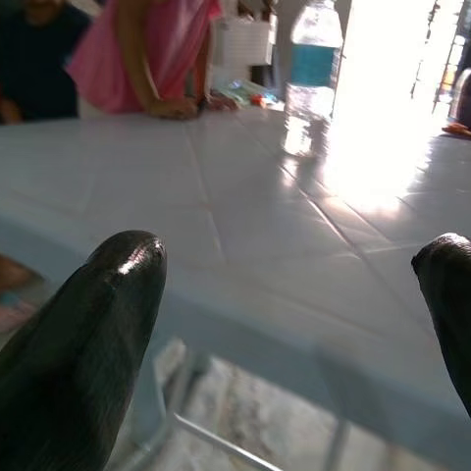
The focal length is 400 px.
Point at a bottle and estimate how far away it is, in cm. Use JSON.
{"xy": [317, 34], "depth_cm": 53.4}
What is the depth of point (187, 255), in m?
0.28
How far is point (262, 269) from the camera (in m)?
0.26
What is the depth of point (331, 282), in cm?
25.3
